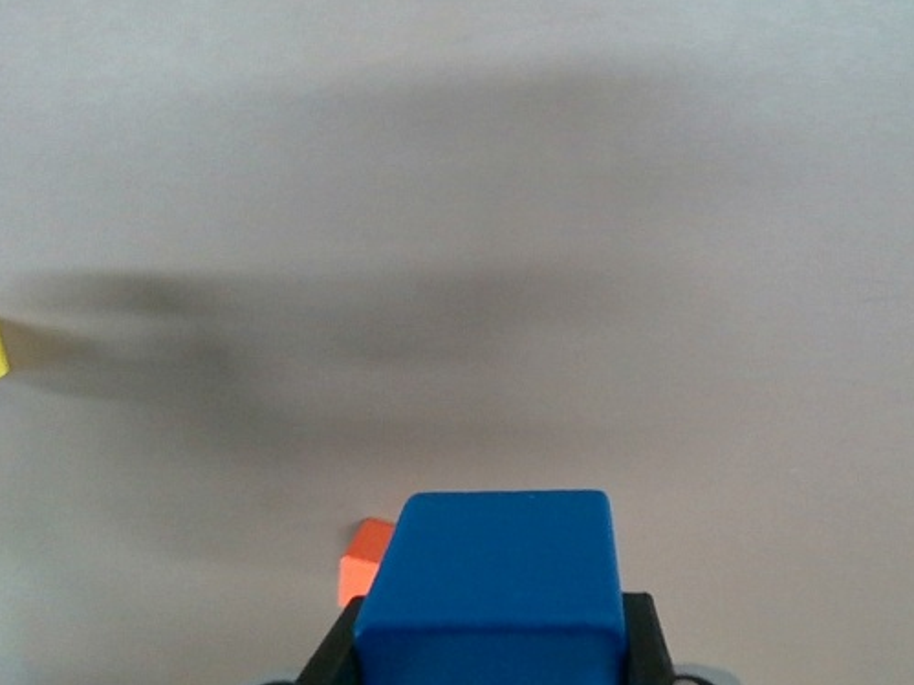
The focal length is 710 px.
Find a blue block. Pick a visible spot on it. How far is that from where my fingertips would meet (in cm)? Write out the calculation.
Where the fingertips would meet: at (499, 625), depth: about 16.4 cm
Blue block: at (491, 640), depth: about 12.7 cm
Forward = object depth - fingertip depth = 12.7 - 16.4 = -3.7 cm
Right of the fingertips: about 0.1 cm
Down from the fingertips: about -1.1 cm
Distance = sqrt(forward^2 + right^2 + down^2) = sqrt((-3.7)^2 + 0.1^2 + (-1.1)^2) = 3.9 cm
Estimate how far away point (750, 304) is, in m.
0.443
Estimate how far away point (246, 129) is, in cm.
44.8
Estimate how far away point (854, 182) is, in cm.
40.3
